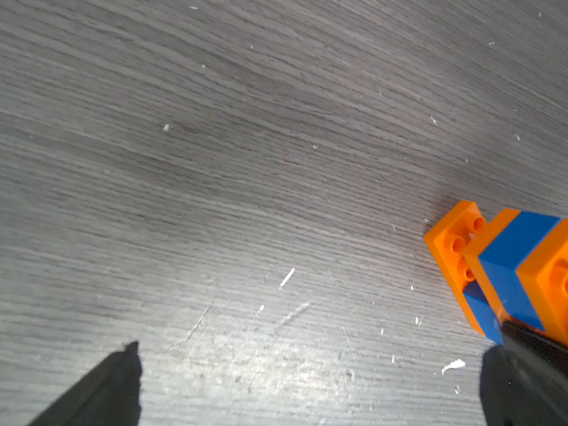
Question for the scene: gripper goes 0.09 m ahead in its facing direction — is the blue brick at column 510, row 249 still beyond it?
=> No
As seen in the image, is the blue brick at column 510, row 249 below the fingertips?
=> No.
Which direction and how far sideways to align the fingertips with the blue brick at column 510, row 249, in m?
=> Roughly 0.086 m right.
